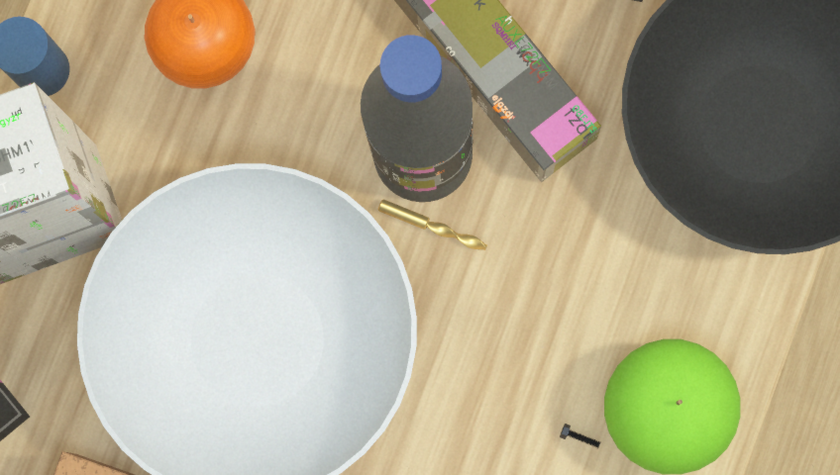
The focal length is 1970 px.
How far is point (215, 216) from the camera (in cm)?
116.3
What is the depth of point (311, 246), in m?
1.170
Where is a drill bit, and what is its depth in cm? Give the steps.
Pixel: (425, 224)
Edges: (379, 204), (486, 247)
Apparent size = √((486 − 379)² + (247 − 204)²) = 115 px
True size ≈ 6.9 cm
Depth = focal length × true size / apparent size = 1970 × 6.9 / 115 = 118.2 cm
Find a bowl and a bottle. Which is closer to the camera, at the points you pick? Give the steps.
Bowl: at (247, 327), depth ≈ 117.3 cm
Bottle: at (418, 121), depth ≈ 101.4 cm
Depths: 101.4 < 117.3
Closer to the camera: bottle
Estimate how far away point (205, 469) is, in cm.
113.4
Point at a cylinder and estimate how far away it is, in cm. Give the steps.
Pixel: (32, 55)
Edges: (9, 77), (49, 37)
Apparent size = √((49 − 9)² + (77 − 37)²) = 57 px
True size ≈ 3.3 cm
Depth = focal length × true size / apparent size = 1970 × 3.3 / 57 = 114.1 cm
